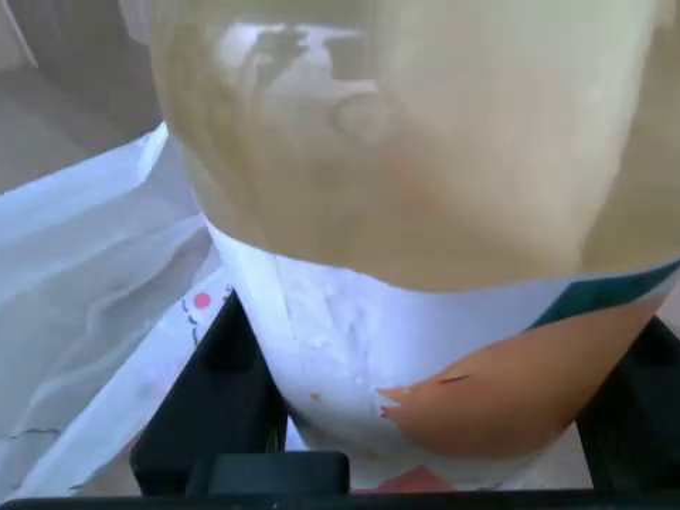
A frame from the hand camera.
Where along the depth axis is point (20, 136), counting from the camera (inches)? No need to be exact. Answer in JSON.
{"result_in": 22}
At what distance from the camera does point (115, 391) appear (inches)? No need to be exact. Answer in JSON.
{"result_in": 9}
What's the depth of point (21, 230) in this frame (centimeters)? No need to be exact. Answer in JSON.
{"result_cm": 32}
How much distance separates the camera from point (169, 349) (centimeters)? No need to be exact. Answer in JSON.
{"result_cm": 25}
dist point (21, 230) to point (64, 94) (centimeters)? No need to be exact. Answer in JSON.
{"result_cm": 40}
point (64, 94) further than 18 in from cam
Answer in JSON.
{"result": true}
